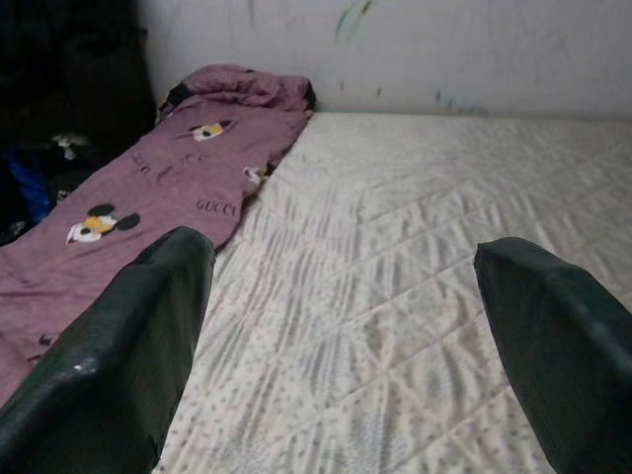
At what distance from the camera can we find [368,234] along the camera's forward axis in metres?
0.737

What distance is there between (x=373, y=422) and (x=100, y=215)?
675mm

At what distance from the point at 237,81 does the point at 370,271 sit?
86.0 cm

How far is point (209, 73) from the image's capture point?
1278mm

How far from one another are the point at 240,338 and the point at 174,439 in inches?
5.84

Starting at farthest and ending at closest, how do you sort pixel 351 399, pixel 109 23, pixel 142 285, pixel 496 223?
pixel 109 23
pixel 496 223
pixel 351 399
pixel 142 285

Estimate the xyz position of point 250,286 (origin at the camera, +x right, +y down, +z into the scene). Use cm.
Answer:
(-10.2, 8.5, 63.8)

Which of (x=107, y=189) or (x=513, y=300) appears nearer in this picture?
(x=513, y=300)

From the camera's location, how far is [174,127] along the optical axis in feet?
3.798

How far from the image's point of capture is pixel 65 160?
1.206 m

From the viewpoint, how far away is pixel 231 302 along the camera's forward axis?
61.2 centimetres

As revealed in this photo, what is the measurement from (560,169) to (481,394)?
679mm

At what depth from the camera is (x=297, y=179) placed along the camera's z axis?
3.059 ft

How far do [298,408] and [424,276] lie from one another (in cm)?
28.9

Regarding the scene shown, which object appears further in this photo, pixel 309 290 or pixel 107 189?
pixel 107 189

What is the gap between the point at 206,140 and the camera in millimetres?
1076

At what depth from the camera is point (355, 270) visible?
658 millimetres

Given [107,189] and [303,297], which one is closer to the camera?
[303,297]

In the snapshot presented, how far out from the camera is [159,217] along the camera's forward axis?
2.611 feet

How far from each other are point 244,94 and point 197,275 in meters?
1.263

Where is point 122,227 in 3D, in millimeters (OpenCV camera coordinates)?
(-371, -11, 778)

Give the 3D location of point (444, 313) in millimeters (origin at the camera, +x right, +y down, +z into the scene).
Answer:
(185, 114, 572)

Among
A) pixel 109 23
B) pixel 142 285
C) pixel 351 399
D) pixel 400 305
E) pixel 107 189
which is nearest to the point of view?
pixel 142 285
